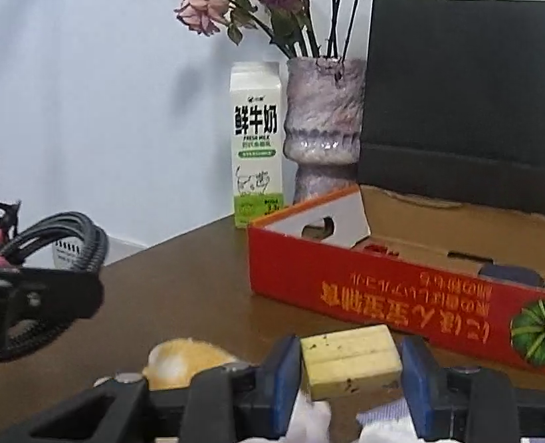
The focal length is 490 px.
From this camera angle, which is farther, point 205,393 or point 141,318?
point 141,318

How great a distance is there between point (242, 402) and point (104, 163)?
3.613ft

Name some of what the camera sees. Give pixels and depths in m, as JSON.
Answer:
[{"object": "small yellow wooden block", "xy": [348, 360], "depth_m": 0.137}]

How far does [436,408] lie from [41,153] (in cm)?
137.4

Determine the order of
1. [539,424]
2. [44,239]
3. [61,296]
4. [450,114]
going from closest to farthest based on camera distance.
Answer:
1. [539,424]
2. [61,296]
3. [44,239]
4. [450,114]

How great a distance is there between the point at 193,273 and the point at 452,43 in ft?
1.333

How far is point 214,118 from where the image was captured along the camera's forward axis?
904mm

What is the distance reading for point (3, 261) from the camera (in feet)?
0.732

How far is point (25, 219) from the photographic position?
1.391 metres

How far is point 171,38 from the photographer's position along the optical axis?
921 mm

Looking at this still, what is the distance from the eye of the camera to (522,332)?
0.325 m

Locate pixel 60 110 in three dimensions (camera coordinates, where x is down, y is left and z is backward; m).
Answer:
(-0.283, 0.554, -1.174)

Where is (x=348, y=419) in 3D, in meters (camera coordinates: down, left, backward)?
(0.127, -0.046, -0.297)

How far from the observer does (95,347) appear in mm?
391

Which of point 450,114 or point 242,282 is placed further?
point 450,114

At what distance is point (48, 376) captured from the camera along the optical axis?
34.7 centimetres

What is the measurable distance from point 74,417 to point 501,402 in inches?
3.01

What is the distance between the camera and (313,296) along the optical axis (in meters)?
0.440
